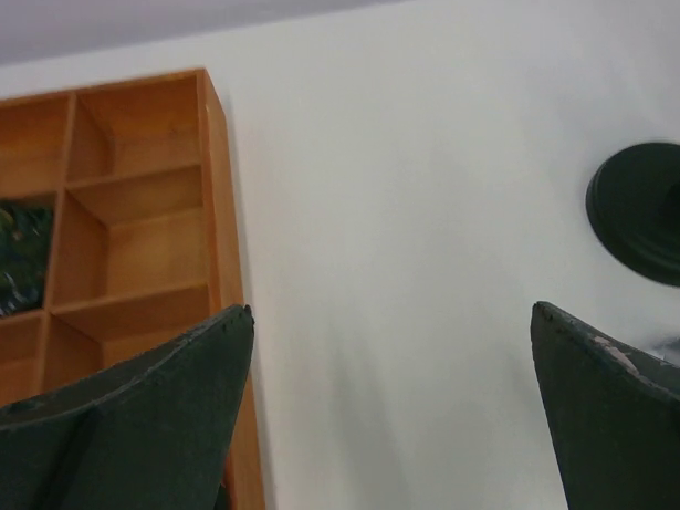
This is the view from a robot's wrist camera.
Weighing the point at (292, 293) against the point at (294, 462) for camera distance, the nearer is the point at (294, 462).
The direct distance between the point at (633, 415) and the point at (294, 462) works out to 20.9 centimetres.
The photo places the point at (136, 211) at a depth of 33.3 centimetres.
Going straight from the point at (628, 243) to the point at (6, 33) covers 50.7 centimetres.
